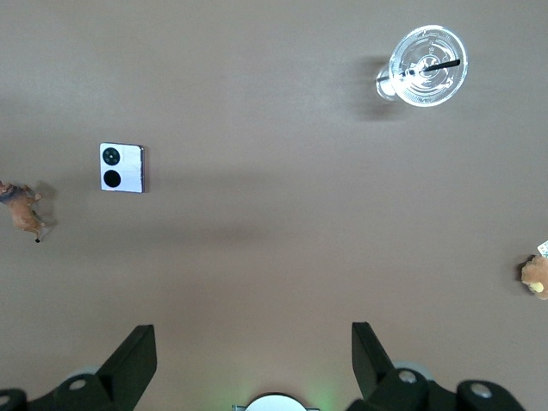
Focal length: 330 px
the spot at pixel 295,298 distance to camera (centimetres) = 65.4
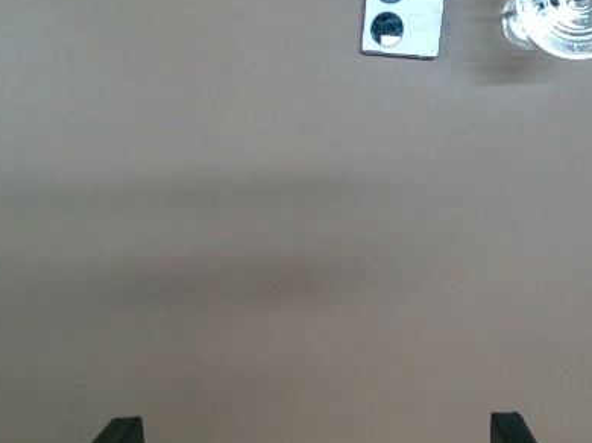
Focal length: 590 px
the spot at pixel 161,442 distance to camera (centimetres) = 70.0
